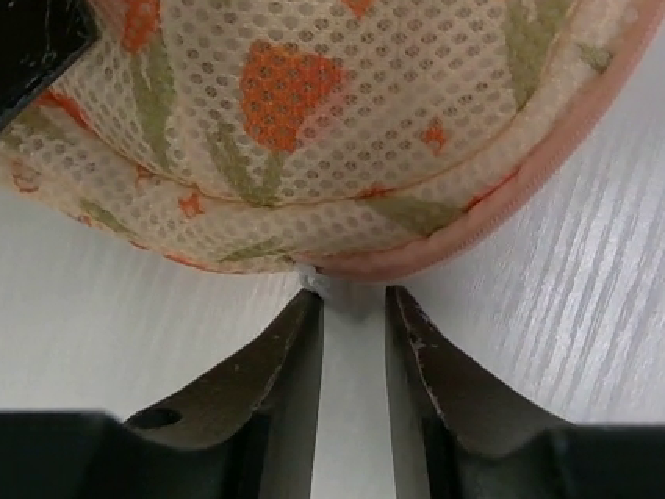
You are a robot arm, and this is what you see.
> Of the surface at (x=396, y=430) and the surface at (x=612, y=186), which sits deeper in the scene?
The surface at (x=612, y=186).
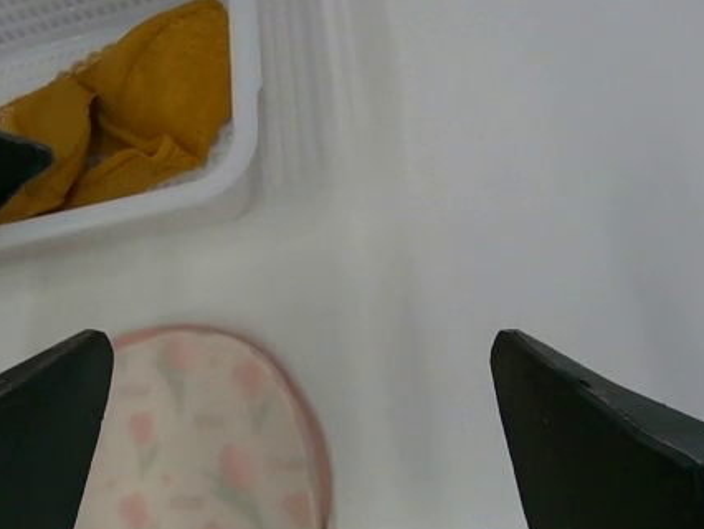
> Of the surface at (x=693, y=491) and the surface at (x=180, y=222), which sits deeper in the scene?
The surface at (x=180, y=222).
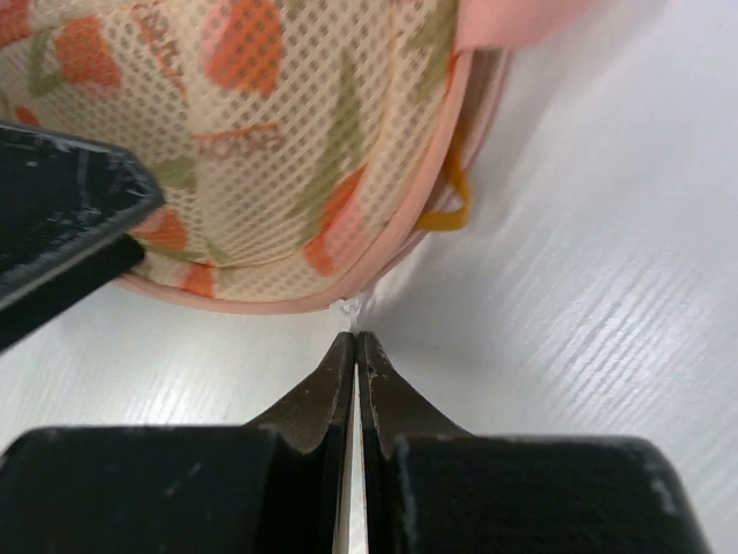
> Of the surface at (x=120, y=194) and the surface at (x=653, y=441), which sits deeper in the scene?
The surface at (x=653, y=441).
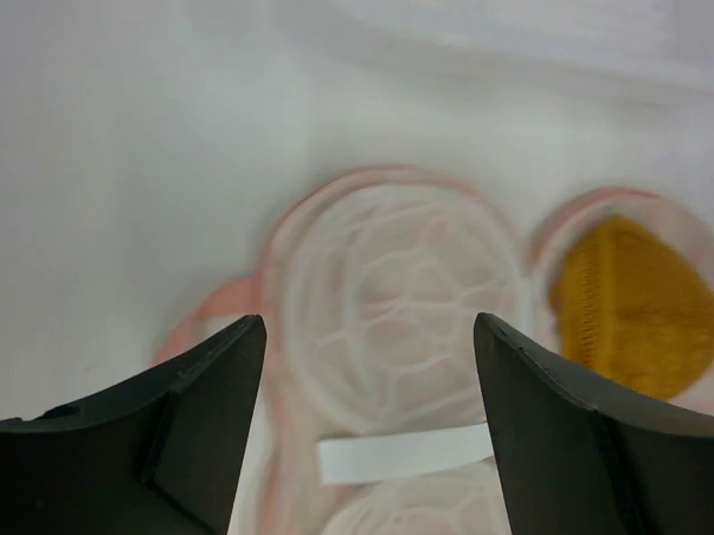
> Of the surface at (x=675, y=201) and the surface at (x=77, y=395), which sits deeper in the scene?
The surface at (x=675, y=201).
